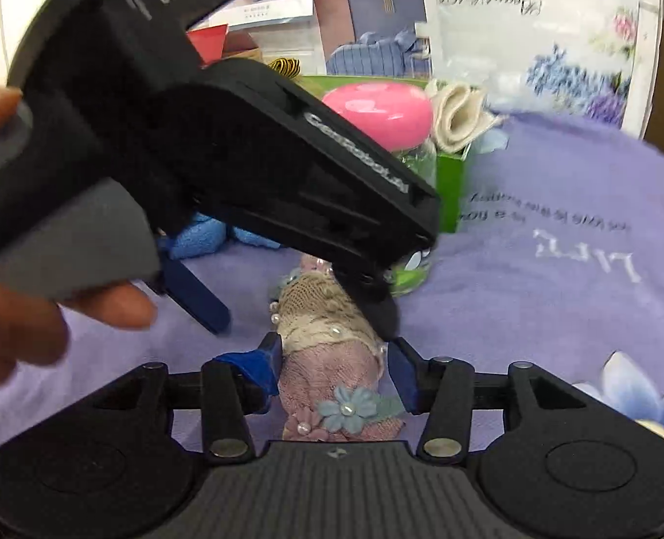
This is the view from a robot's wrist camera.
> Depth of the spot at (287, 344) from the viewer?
14.2 cm
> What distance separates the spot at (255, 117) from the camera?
8.1 cm
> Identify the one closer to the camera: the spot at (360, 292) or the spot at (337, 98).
The spot at (360, 292)
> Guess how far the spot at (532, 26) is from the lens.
35.1 cm
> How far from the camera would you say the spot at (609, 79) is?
34.6 cm
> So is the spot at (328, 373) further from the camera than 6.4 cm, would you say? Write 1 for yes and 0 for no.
1
